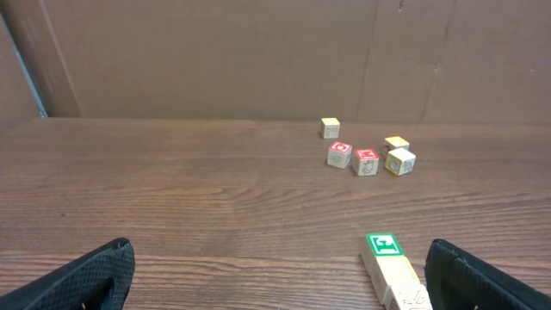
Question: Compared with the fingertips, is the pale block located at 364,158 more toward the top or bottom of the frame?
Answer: The pale block located at 364,158 is nearer the top of the frame than the fingertips.

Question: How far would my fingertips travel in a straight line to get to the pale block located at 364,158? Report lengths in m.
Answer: My estimate: 0.354 m.

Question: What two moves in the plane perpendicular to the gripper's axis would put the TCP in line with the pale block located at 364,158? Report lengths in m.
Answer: Move 0.132 m right and 0.116 m down.

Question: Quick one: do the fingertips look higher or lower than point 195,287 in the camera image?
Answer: In the camera image, the fingertips appear higher than point 195,287.

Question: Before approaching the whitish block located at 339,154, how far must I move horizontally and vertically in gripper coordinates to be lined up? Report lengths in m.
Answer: Shift 0.099 m right and 0.122 m down.

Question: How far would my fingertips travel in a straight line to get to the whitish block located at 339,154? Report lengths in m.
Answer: My estimate: 0.366 m.

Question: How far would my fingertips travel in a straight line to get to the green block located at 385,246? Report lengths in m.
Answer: My estimate: 0.217 m.

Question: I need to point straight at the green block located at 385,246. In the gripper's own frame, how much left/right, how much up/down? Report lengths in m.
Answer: Go 0.107 m right and 0.129 m down.

